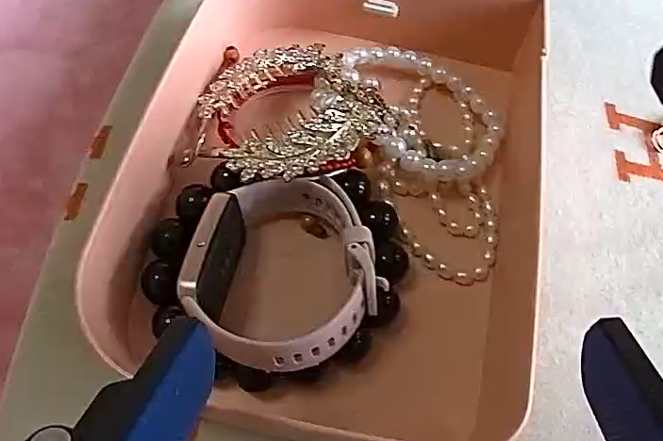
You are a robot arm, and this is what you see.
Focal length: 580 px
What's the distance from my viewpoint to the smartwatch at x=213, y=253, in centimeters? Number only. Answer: 17.2
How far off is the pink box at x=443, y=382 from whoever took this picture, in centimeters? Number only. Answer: 18.7
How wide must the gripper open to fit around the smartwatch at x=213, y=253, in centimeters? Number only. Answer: 6.0
